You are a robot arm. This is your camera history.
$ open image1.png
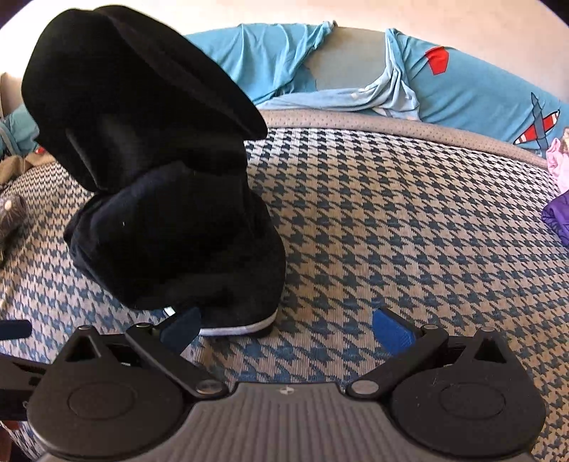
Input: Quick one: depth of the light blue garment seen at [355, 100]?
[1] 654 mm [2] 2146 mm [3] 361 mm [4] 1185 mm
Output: [3] 361 mm
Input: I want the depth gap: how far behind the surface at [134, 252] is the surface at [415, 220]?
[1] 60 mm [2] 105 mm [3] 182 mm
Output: [2] 105 mm
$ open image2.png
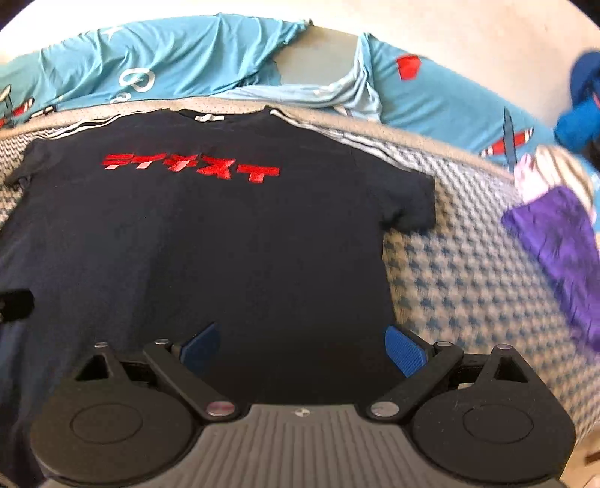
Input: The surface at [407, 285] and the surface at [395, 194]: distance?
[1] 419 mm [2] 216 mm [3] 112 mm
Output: [3] 112 mm
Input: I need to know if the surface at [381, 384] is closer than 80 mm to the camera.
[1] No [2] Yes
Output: [1] No
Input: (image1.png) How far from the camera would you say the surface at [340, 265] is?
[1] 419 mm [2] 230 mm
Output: [2] 230 mm
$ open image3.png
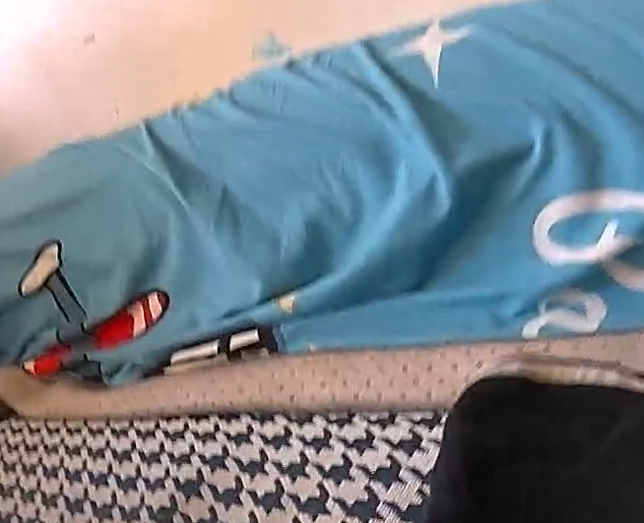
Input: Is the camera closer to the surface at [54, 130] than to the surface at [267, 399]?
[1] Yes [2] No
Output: [2] No
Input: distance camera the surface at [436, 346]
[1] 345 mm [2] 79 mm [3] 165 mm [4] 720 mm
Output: [1] 345 mm
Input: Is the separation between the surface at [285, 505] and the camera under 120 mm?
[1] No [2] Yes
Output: [1] No
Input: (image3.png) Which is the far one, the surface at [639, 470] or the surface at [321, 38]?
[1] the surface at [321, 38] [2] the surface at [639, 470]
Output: [1] the surface at [321, 38]
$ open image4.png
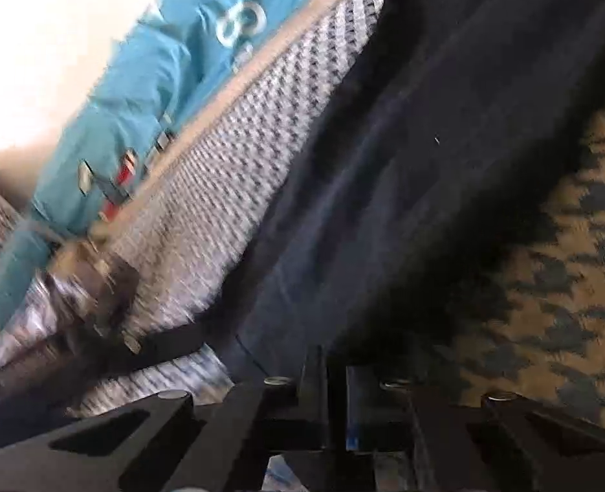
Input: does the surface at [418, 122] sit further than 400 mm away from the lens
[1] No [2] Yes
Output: [1] No
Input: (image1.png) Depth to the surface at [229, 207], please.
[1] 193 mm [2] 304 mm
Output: [1] 193 mm
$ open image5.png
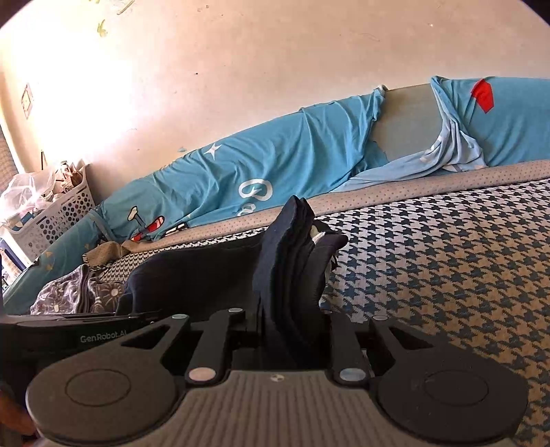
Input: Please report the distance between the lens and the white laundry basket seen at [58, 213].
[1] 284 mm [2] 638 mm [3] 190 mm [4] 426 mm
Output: [2] 638 mm
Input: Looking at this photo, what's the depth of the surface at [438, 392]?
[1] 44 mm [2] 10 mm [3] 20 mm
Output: [1] 44 mm
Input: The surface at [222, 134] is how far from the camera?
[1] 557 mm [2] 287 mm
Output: [1] 557 mm
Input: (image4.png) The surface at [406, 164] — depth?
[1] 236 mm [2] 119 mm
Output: [1] 236 mm
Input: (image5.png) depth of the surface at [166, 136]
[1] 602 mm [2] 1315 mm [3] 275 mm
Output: [1] 602 mm
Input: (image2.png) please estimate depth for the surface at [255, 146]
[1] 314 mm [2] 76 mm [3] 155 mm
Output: [1] 314 mm
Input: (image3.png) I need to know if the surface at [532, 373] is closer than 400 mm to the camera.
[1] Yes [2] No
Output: [1] Yes
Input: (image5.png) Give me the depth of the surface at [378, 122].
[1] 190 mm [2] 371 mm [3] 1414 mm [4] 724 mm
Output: [2] 371 mm
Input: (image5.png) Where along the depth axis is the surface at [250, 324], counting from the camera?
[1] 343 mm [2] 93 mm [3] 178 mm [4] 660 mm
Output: [2] 93 mm
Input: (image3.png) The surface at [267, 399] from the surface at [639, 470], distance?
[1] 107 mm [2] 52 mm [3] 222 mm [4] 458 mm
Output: [3] 222 mm
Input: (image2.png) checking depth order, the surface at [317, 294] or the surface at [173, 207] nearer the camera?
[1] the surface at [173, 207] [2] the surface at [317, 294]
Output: [2] the surface at [317, 294]
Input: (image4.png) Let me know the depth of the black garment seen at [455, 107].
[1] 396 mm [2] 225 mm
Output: [2] 225 mm
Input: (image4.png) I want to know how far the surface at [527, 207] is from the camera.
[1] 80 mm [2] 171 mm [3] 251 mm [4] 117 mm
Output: [2] 171 mm
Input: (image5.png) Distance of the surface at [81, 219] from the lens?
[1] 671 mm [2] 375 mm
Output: [1] 671 mm
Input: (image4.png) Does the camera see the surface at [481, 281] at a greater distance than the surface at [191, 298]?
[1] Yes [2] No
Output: [2] No
